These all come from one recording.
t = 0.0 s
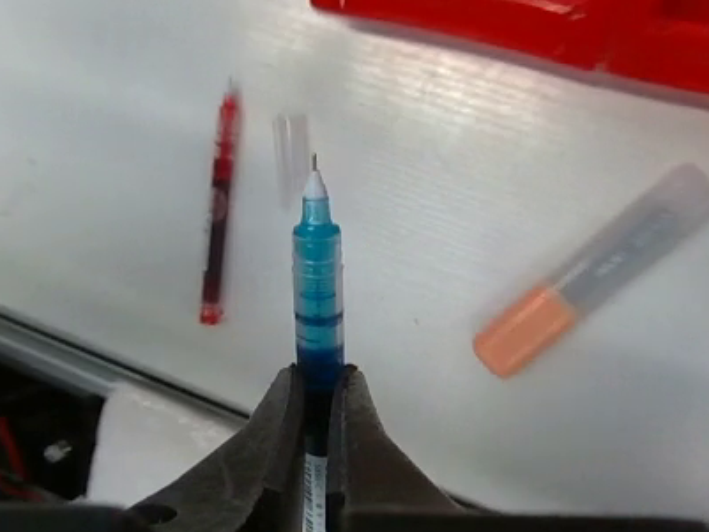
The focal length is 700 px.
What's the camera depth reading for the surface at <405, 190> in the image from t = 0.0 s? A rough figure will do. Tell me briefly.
Looks like 321 millimeters.
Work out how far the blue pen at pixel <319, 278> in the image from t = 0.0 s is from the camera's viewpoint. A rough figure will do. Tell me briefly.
About 133 millimeters.
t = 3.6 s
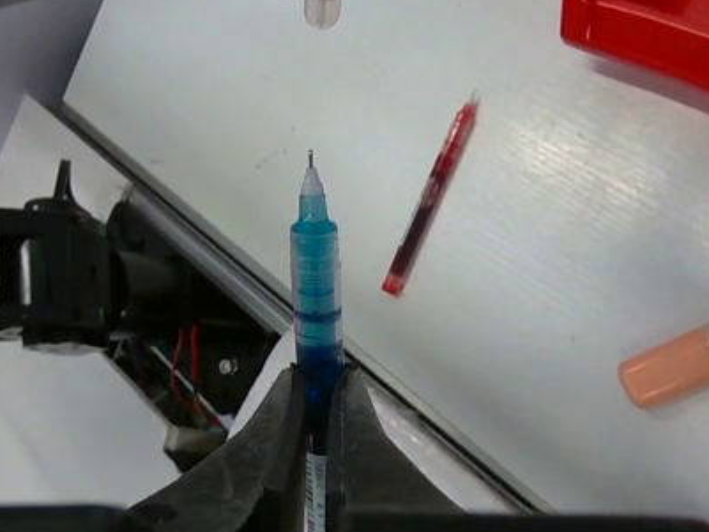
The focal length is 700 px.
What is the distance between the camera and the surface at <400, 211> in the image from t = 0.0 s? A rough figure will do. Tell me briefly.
It's about 323 millimeters away.
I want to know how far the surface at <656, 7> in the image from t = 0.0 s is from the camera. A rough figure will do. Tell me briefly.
232 millimeters, roughly.
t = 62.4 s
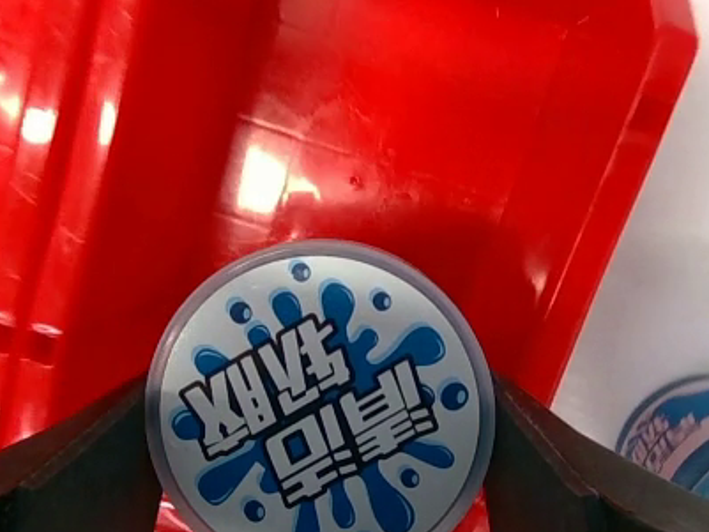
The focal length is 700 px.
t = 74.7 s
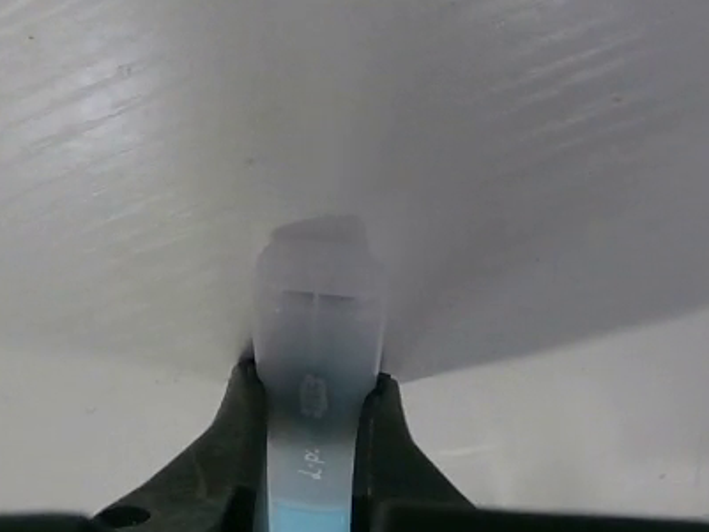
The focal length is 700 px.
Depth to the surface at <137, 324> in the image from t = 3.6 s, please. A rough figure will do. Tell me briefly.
455 millimeters from the camera.
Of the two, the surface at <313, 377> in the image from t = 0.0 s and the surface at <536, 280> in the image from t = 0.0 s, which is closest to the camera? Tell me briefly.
That would be the surface at <313, 377> in the image from t = 0.0 s.
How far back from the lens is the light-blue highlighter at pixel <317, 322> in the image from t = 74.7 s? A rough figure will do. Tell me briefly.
Approximately 125 millimeters.
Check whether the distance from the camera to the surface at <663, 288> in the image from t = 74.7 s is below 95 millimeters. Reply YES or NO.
NO
